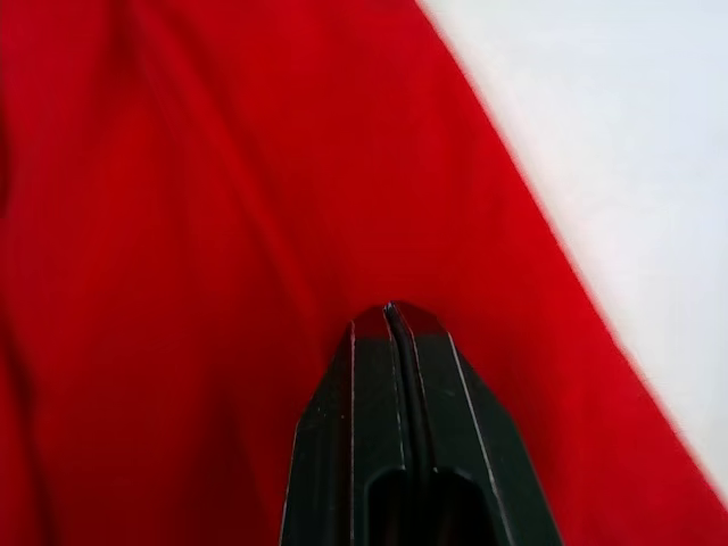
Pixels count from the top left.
Camera-wise, point (421, 149) or point (35, 453), which is closer? Use a full sentence. Answer: Comparing how far point (421, 149) and point (35, 453) are from the camera, the nearer is point (35, 453).
At what distance from the camera does the red cloth at pixel (226, 226) appear, in millimetres? Use a full sentence. Answer: The red cloth at pixel (226, 226) appears at a camera distance of 97 millimetres.
Of point (155, 225) and point (425, 406), which sits deeper in the scene? Use a full sentence. Answer: As for point (155, 225) and point (425, 406), the farther away is point (155, 225).
For this image, is point (308, 313) less than 200 millimetres away from the camera? Reply YES or NO. Answer: YES
Looking at this photo, is point (380, 145) farther from the camera than point (39, 447)? Reply YES or NO. Answer: YES
Straight-line distance, the red cloth at pixel (226, 226) to point (35, 453), in millimetres? Use a full sentence. Answer: Point (35, 453) lies at a distance from the red cloth at pixel (226, 226) of about 56 millimetres.
